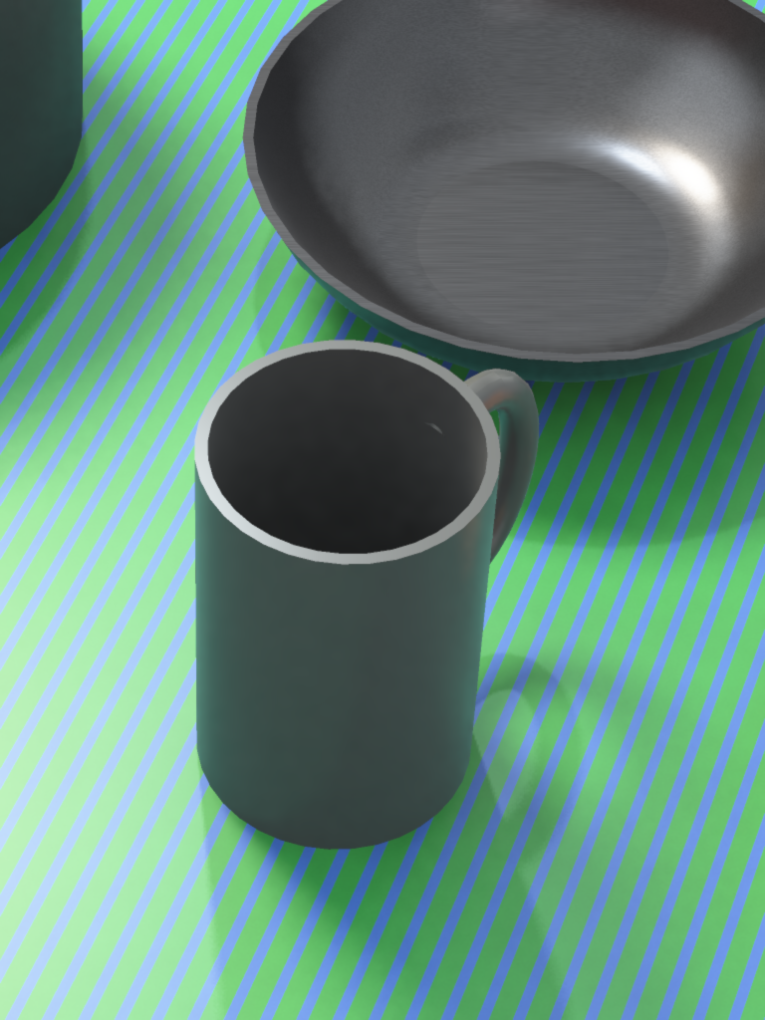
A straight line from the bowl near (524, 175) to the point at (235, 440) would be 8.9 inches long.
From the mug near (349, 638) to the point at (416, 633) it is 0.6 inches.
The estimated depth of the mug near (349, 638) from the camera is 28.0 inches.
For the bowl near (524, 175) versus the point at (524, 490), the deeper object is the bowl near (524, 175).
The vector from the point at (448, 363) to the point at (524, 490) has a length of 4.0 inches.
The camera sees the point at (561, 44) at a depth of 37.4 inches.
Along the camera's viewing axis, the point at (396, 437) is 29.7 inches out.
